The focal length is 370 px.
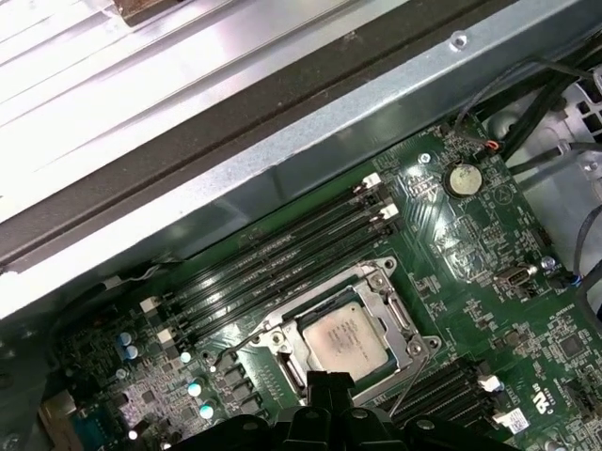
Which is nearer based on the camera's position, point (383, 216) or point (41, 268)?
point (41, 268)

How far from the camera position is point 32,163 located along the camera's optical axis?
256 millimetres

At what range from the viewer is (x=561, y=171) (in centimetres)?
24.8

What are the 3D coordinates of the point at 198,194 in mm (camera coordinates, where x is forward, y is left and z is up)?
(84, 23, 8)

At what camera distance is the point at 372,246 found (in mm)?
231

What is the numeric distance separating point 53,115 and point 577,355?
0.380 metres

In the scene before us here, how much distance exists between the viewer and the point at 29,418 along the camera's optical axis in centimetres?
17.2

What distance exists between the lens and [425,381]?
0.736ft

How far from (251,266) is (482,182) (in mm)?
151

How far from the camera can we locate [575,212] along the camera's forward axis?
246 mm

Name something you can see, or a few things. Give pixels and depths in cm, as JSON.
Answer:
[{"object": "circuit board", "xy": [428, 201], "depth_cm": 23.2}]

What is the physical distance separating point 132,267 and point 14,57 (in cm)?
18.8

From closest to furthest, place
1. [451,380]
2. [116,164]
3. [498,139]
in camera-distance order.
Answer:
[116,164], [451,380], [498,139]

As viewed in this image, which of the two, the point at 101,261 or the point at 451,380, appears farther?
the point at 451,380

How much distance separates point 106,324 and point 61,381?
0.124 ft

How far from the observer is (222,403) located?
226 millimetres

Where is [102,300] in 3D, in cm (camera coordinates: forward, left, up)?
(20.9, 11.3, -3.9)

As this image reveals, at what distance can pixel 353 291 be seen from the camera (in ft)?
0.739
